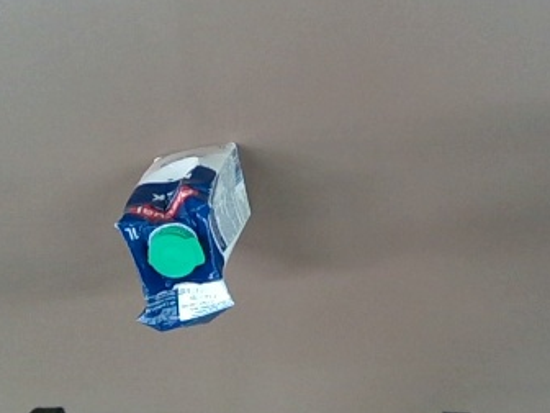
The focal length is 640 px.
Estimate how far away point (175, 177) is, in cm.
46.8
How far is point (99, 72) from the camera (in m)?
0.543
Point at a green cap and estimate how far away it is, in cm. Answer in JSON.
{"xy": [175, 253], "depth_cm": 38.9}
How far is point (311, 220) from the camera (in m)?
0.586
